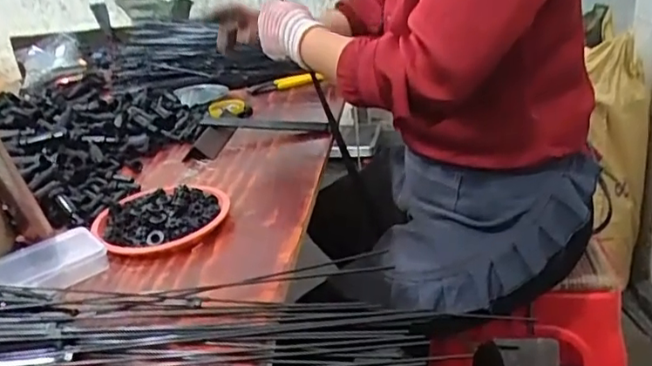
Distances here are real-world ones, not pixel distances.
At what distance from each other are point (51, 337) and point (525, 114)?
0.625 m

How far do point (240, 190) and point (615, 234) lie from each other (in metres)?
1.306

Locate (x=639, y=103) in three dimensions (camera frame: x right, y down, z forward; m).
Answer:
(0.829, -0.211, 1.557)

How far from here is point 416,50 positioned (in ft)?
2.172

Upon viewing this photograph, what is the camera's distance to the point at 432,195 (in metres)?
0.901

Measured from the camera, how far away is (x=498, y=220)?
837 millimetres

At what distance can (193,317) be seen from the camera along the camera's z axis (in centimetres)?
52.0

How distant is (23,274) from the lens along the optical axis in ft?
2.076

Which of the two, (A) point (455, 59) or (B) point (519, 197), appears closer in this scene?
(A) point (455, 59)

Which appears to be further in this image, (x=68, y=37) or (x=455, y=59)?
(x=68, y=37)

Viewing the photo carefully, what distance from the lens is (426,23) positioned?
627 mm

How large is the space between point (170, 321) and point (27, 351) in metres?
0.119

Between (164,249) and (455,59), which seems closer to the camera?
(164,249)

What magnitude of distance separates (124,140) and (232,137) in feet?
0.558

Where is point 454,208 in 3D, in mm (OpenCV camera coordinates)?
(190, 38, 868)

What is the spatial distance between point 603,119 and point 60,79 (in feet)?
4.269

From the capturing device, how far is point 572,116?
2.697ft

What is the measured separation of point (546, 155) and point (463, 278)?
20.5 cm

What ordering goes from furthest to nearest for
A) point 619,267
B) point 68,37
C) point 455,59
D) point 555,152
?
point 619,267 > point 68,37 > point 555,152 > point 455,59

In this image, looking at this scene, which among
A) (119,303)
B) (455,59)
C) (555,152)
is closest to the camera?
(119,303)

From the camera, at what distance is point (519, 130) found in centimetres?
80.5

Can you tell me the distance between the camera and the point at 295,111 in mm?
1086

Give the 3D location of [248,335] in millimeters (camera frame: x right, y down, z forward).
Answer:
(-65, 128, 496)
